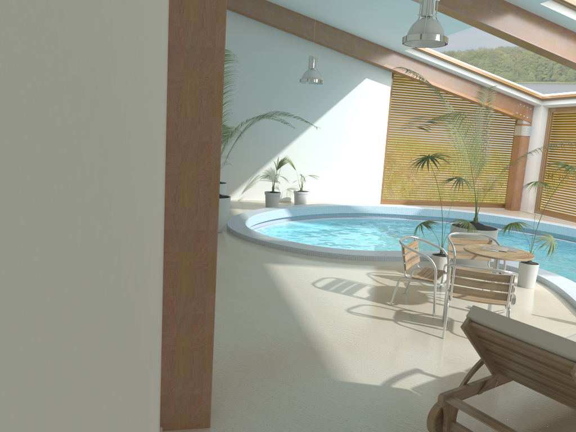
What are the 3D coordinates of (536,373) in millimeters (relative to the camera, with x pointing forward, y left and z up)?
(2836, -1415, -894)

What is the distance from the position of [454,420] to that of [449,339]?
1692mm

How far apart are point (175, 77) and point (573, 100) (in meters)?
13.2

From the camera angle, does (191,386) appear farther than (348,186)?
No

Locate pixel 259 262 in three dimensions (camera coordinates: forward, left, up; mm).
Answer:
(7067, 410, -657)

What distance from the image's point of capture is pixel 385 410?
3.39 m

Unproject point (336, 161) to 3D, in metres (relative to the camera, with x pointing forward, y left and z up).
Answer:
(13.70, -1.34, 1.51)

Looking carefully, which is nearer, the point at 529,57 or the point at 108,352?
the point at 108,352

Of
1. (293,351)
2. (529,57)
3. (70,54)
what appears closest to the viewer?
(70,54)

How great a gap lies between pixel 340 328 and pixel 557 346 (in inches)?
96.2

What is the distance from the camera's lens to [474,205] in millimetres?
14999

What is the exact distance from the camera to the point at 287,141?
13313mm

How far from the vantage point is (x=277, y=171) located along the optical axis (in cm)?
1340

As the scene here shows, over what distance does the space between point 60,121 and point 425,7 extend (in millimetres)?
5972

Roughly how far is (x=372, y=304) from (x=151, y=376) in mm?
4209

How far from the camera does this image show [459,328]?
4.99m

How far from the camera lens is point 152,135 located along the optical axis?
131 centimetres

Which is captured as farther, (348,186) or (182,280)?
(348,186)

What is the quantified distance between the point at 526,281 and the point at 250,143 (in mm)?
8224

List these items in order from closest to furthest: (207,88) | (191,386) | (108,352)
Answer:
(108,352) < (207,88) < (191,386)

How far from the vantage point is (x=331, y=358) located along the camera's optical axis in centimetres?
414

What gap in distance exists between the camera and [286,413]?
3.27 m

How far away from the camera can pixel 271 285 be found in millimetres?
6025
